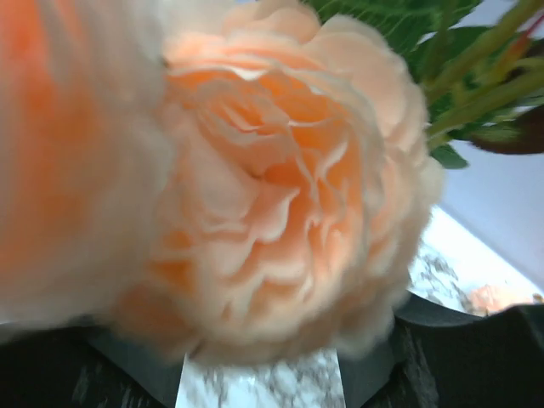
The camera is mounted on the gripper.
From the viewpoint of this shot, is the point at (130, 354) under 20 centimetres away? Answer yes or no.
Yes.
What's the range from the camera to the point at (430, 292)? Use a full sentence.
The point at (430, 292) has a depth from the camera of 45.3 centimetres.
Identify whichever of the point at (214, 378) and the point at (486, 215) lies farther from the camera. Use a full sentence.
From the camera's viewpoint, the farther of the point at (214, 378) and the point at (486, 215) is the point at (486, 215).
